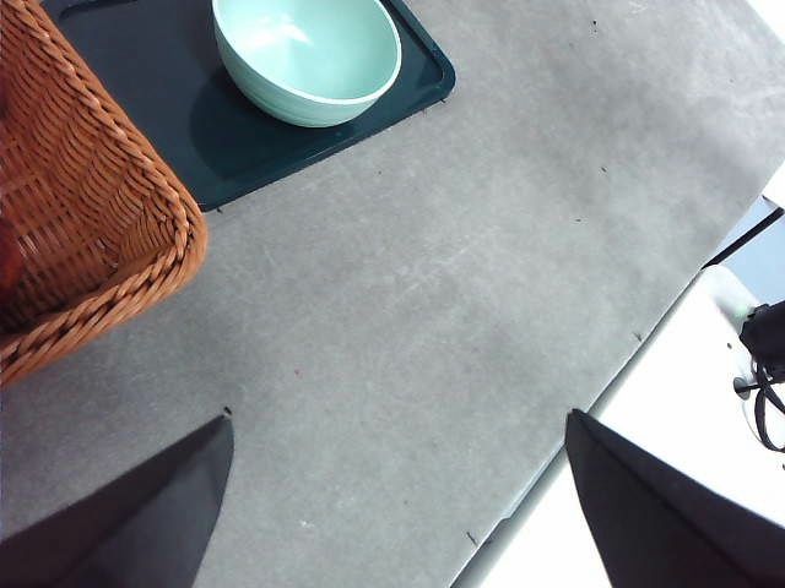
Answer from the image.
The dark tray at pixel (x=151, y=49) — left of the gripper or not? yes
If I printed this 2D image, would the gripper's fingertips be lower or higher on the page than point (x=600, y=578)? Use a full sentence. In the 2D image, the gripper's fingertips appear higher than point (x=600, y=578).
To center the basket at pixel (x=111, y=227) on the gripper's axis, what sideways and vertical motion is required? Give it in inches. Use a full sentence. In its own frame, the gripper should go toward the basket at pixel (x=111, y=227) by 6.0 inches left and 0.1 inches up.
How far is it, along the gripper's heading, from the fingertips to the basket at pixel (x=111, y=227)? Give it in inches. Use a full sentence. The axial distance from the jaws to the basket at pixel (x=111, y=227) is 7.0 inches.
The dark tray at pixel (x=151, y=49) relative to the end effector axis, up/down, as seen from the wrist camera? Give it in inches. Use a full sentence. Viewed through the wrist-mounted camera, the dark tray at pixel (x=151, y=49) is displaced vertically from the gripper's boresight by 3.7 inches up.
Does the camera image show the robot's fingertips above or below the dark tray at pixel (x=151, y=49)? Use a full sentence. The robot's fingertips appear below the dark tray at pixel (x=151, y=49) in the camera image.
